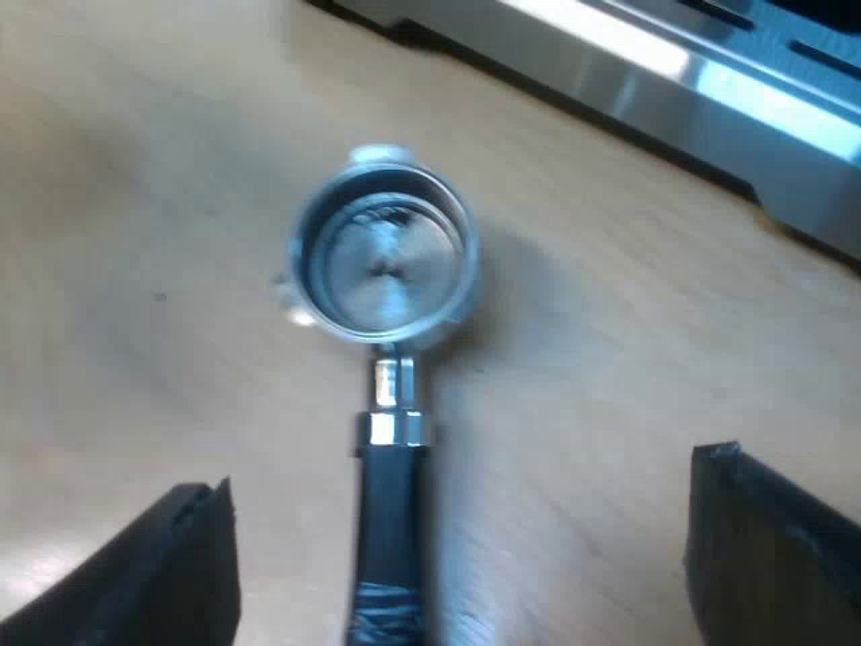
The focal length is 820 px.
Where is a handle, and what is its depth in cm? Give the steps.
Pixel: (386, 618)
Endpoints: (358, 545), (419, 546)
Span in the image = sqrt((419 - 358)^2 + (546 - 545)^2) = 61 px
True span: about 1.9 cm
Distance from the camera = focal length * true span / span in the image = 820 * 1.9 / 61 = 25.5 cm
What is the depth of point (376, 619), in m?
0.248
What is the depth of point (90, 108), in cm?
36.0
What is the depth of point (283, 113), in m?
0.350
